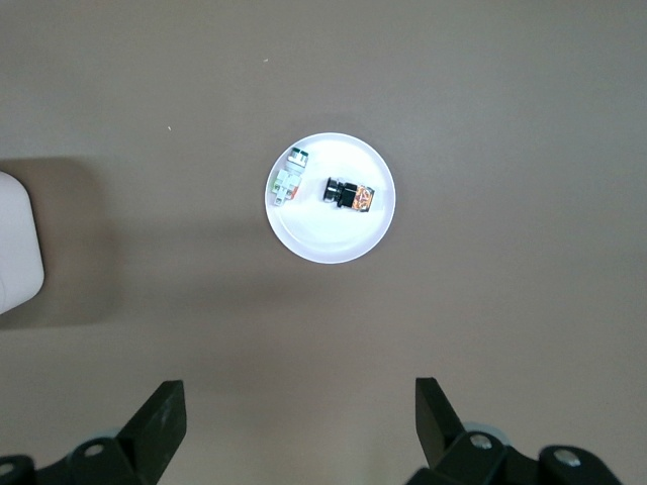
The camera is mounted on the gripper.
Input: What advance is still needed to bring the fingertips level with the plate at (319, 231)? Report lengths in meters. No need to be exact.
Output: About 0.42 meters.
